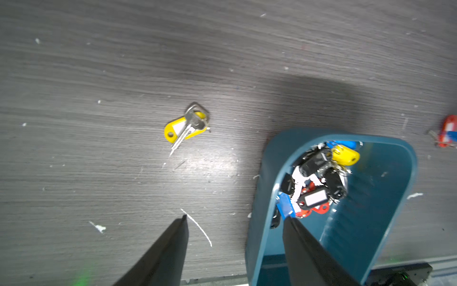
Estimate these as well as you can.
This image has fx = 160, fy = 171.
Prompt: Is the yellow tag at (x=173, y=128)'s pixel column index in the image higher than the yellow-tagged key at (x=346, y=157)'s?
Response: no

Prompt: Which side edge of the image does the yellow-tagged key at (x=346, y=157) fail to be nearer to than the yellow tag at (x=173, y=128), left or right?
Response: left

